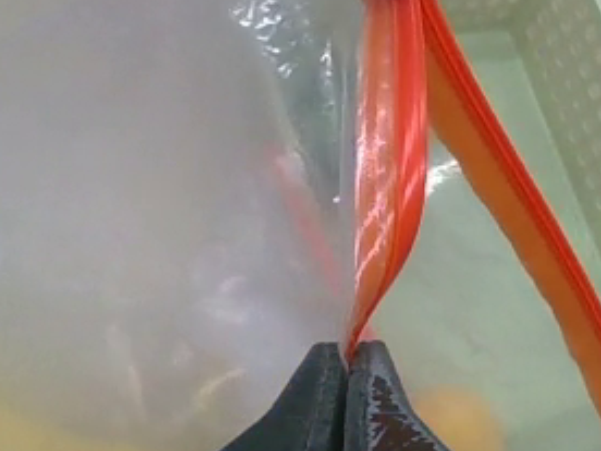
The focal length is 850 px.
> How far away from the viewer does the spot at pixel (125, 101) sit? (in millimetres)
approx. 468 mm
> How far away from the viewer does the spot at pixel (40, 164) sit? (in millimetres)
approx. 447 mm
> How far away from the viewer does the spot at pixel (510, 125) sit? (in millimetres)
approx. 518 mm
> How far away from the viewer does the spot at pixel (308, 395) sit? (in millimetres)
approx. 115 mm
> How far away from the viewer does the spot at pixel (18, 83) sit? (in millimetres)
approx. 459 mm
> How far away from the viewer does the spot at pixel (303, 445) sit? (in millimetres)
approx. 96 mm
